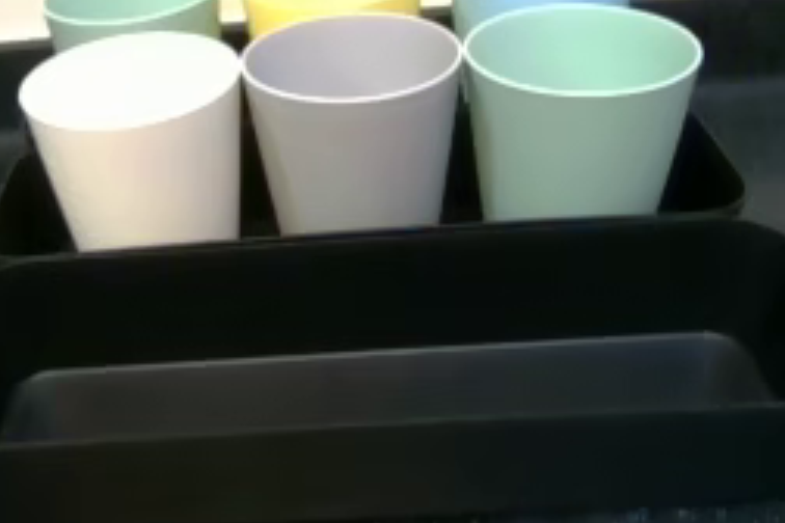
If a robot asked for the item further right, in the camera's view, chose wrongly, which did it take, the grey cup located at (x=362, y=132) or the mint green cup located at (x=559, y=104)?
the grey cup
For a viewer looking at a mirror reflection of this photo, which item sits on the right-hand side, the grey cup located at (x=362, y=132) or the mint green cup located at (x=559, y=104)?
the grey cup
